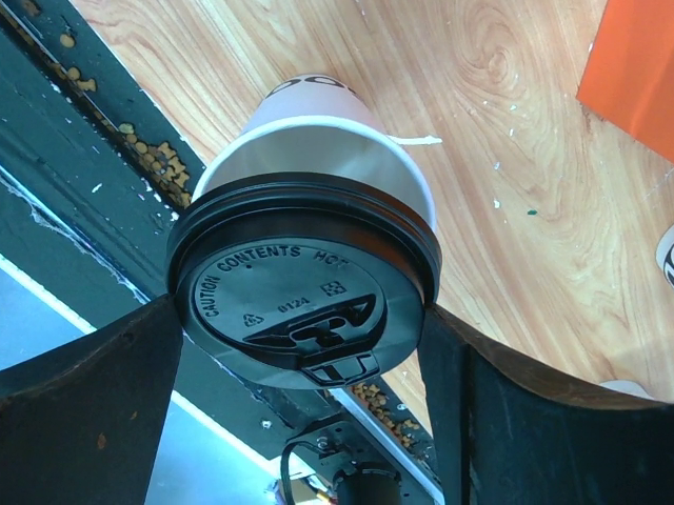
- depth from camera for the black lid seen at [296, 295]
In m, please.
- Approximately 0.134 m.
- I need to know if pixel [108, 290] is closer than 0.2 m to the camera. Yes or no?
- No.
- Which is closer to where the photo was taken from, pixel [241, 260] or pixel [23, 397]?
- Pixel [23, 397].
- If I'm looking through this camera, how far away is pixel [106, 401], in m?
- Approximately 0.092 m.
